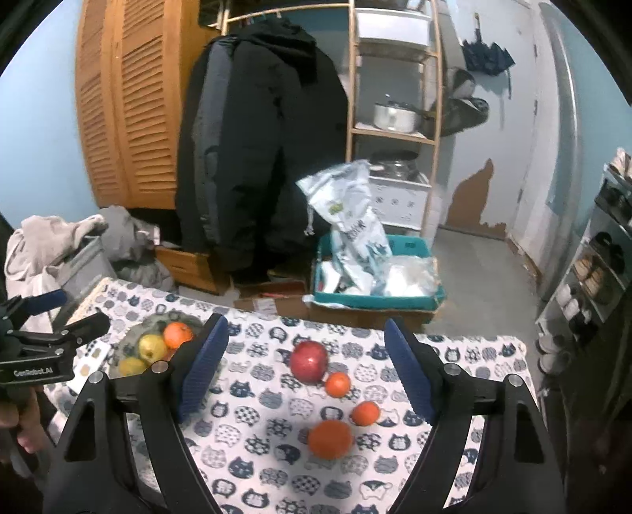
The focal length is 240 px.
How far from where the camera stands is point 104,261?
22.92 inches

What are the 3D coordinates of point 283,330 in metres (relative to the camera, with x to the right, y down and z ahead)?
(-0.044, 0.147, 0.463)

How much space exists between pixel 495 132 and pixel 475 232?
768mm

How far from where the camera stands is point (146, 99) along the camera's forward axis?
58.1 centimetres

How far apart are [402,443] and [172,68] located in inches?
42.53

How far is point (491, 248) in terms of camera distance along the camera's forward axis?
1378 millimetres

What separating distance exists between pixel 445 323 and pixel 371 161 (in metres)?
0.756

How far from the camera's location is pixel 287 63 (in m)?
0.539

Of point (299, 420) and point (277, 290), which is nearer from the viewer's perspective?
point (299, 420)

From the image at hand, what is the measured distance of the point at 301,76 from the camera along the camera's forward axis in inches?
24.26

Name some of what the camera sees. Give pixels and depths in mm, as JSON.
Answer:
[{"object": "loose red apple", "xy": [309, 361], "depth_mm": 360}, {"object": "larger orange", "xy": [330, 439], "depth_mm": 268}, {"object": "plate", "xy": [130, 336], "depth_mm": 421}]

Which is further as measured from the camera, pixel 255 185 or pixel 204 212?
pixel 204 212

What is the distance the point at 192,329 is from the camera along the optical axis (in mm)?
472

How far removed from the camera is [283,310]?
33.74 inches

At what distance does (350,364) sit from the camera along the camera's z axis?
1.367 feet

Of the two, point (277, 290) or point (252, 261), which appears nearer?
point (252, 261)

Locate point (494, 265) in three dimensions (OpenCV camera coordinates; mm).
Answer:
(1210, 64, 1219)

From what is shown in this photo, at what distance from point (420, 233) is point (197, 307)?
73.8 cm
